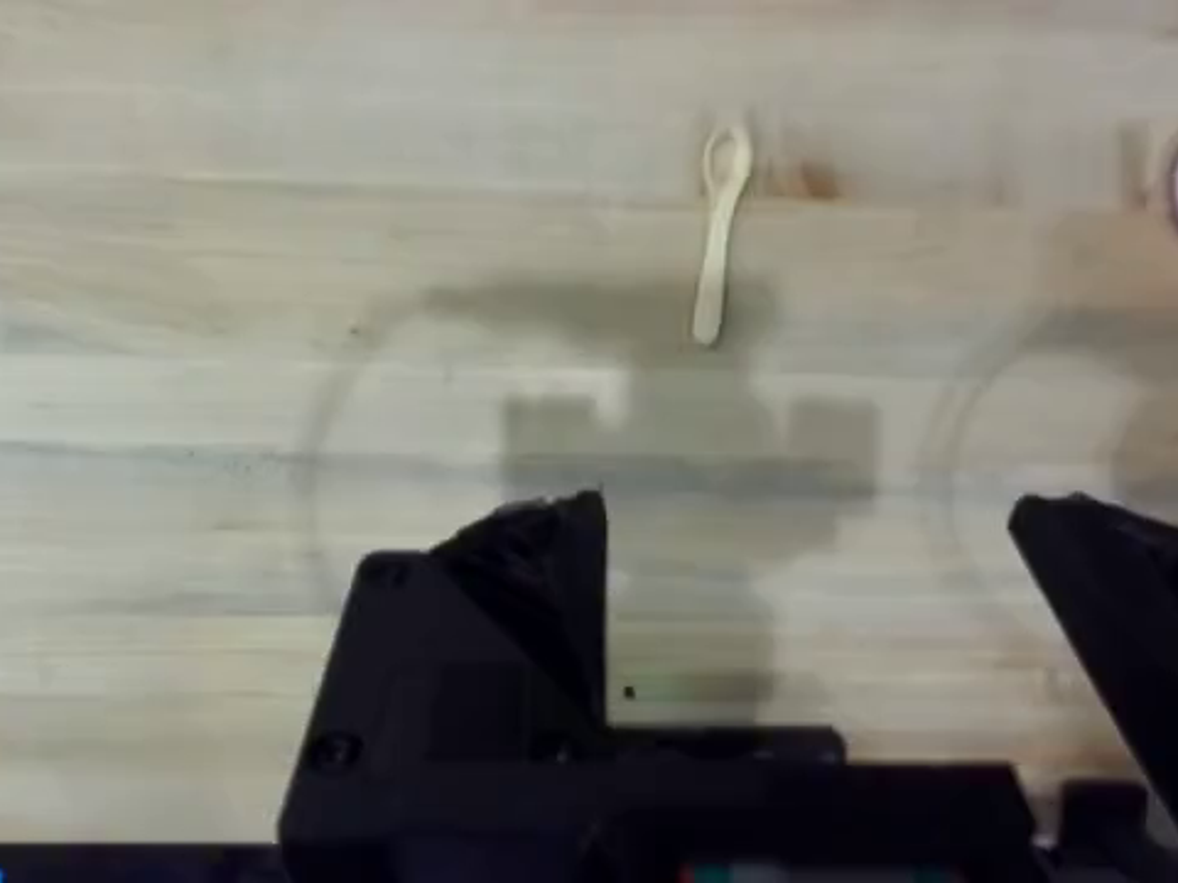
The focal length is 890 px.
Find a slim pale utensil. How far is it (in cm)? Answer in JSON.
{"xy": [727, 150], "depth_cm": 45.8}
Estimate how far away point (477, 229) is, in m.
0.46
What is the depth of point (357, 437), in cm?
46.9
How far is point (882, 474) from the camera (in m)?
0.48
